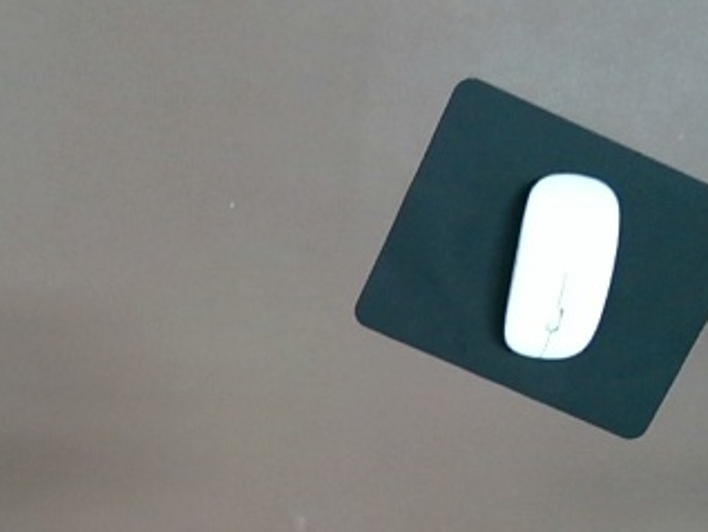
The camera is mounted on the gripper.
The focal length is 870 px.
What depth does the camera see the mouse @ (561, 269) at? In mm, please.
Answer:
~556 mm
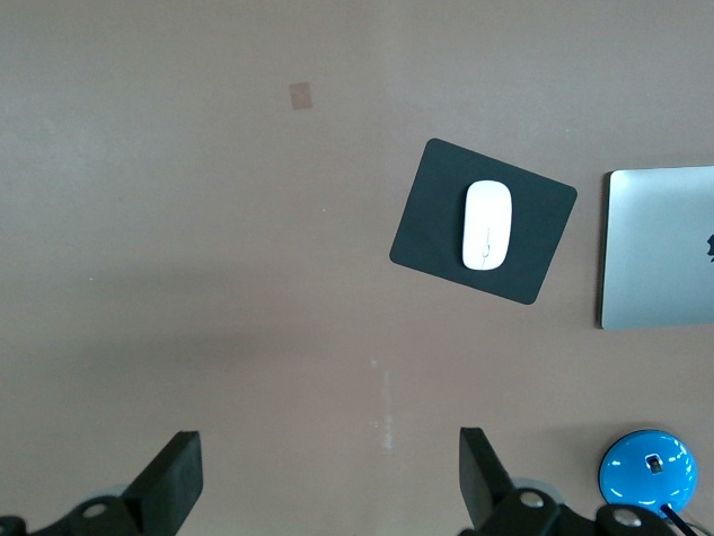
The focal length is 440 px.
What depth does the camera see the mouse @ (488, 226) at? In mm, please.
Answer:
~549 mm
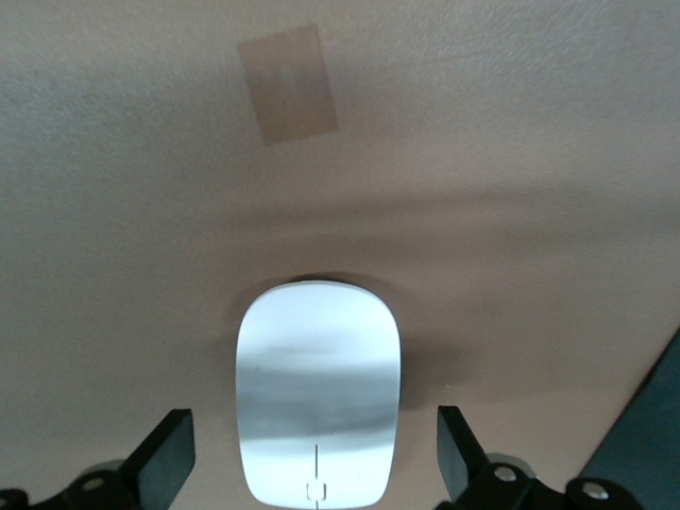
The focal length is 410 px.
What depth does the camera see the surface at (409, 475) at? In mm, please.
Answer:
~190 mm
